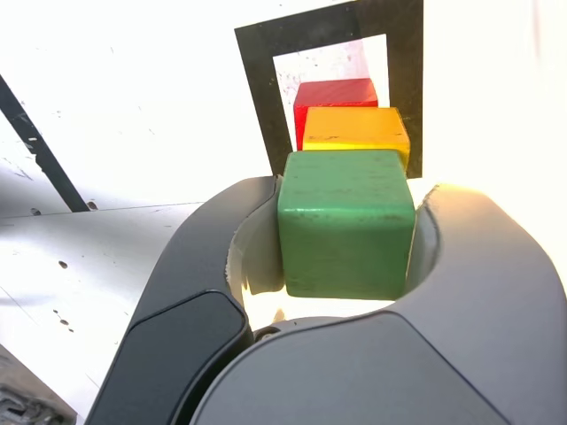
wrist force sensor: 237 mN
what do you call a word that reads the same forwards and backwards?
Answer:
a palindrome
The green cube at [346, 221] from the spot at [539, 128], distance (cm)?
Answer:
16.4 centimetres.
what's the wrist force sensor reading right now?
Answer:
237 mN
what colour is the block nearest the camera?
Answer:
it's green.
I want to know how far the green cube at [346, 221] is from the camera. [cm]
Answer:
9.5 centimetres.
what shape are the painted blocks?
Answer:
they're cube-shaped.
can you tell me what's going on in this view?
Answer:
a grey gripper is around a green block, with a yellow-orange block and a red block lined up behind it. they're over a white, slightly marked surface with a dark square outline on it.
